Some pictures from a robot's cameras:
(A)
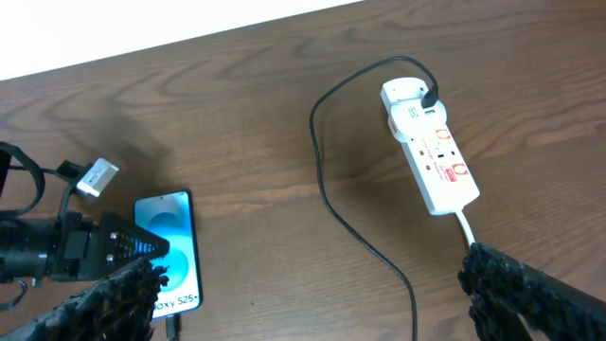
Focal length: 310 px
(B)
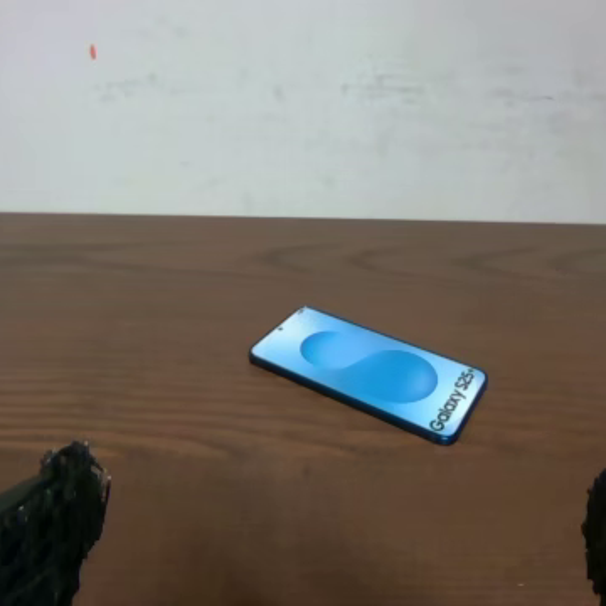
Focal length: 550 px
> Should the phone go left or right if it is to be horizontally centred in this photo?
left
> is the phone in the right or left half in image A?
left
